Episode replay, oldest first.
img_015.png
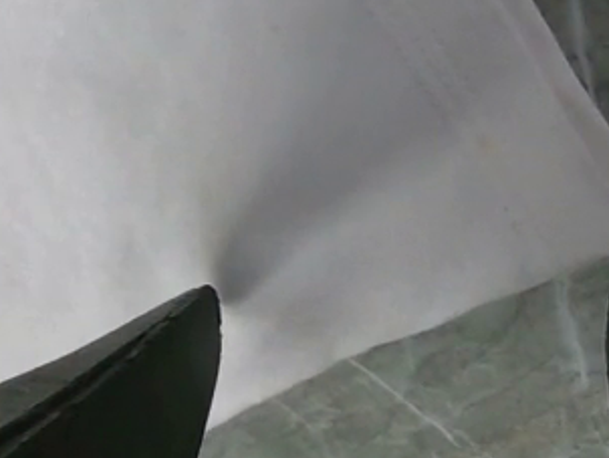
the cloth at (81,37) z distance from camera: 13 centimetres
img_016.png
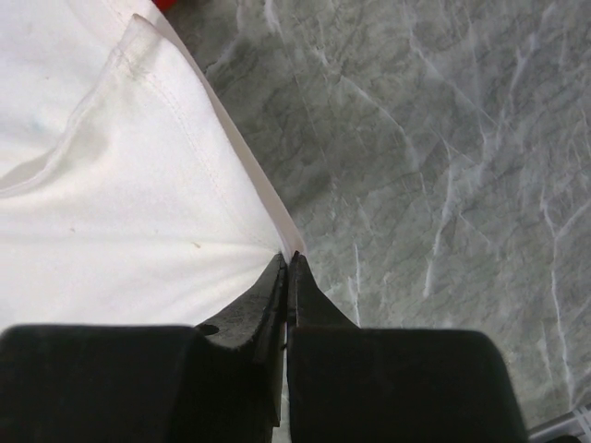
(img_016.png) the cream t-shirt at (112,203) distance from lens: 21 centimetres
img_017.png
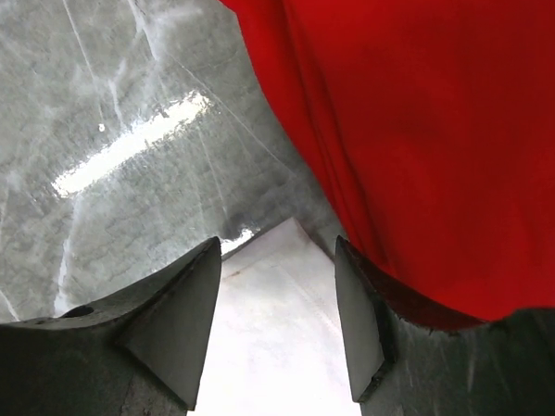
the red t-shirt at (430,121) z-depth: 12 centimetres
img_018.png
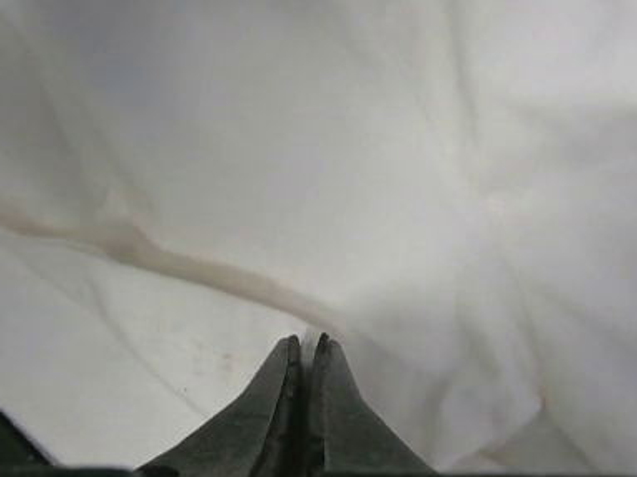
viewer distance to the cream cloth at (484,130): 16 centimetres
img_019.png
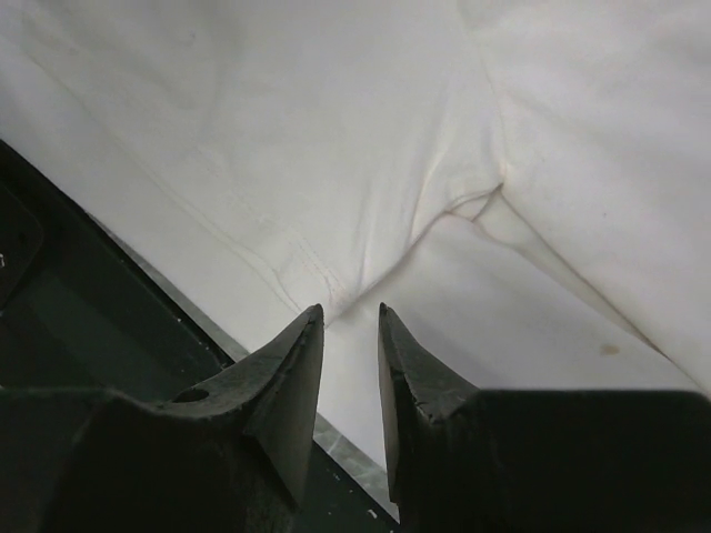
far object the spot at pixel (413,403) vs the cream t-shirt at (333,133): The cream t-shirt at (333,133)
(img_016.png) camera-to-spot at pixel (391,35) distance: 18 centimetres
